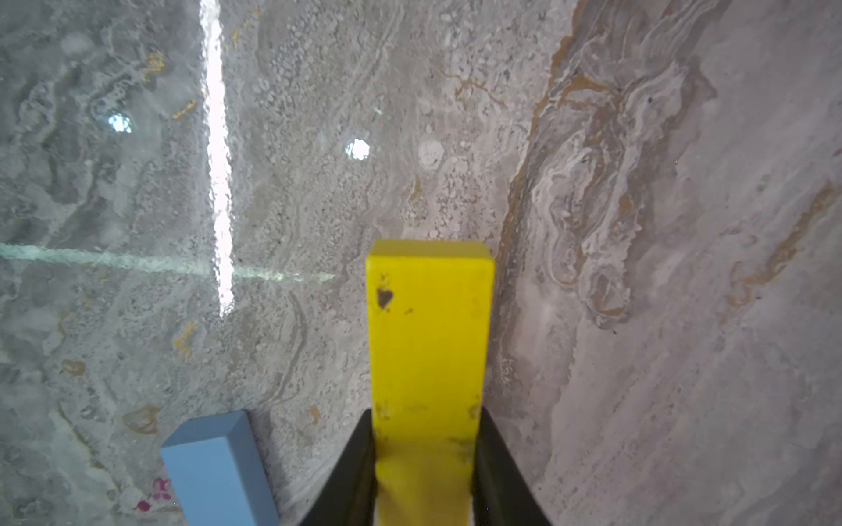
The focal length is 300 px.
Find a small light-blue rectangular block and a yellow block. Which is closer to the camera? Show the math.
Small light-blue rectangular block: pixel (208, 452), depth ≈ 12.0 cm
Yellow block: pixel (428, 280), depth ≈ 6.4 cm
Depths: 6.4 < 12.0
Closer: yellow block
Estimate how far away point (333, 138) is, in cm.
11.3
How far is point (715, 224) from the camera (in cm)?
12.9
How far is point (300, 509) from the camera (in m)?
0.146
